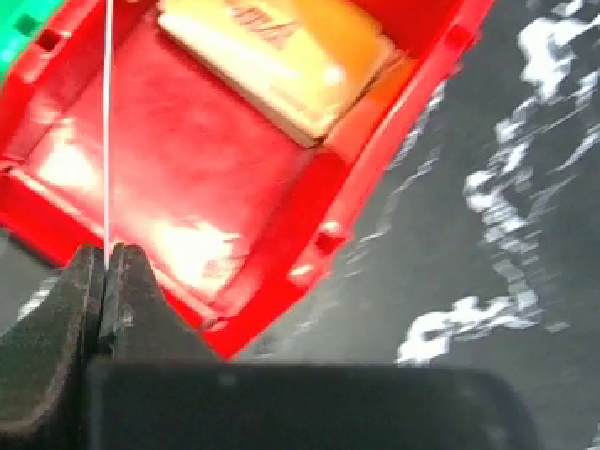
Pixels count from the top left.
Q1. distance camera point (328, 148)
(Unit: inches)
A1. The range from the camera to point (328, 148) is 12.1 in.

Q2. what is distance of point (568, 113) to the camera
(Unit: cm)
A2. The z-distance from the camera to point (568, 113) is 36.9 cm.

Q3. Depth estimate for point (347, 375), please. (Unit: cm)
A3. Point (347, 375) sits 3.5 cm from the camera.

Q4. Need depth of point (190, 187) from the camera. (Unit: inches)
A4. The distance from the camera to point (190, 187) is 12.2 in.

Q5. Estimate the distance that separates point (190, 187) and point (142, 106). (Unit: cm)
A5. In the real scene, point (190, 187) and point (142, 106) are separated by 4.1 cm, point to point.

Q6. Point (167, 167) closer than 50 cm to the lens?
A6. yes

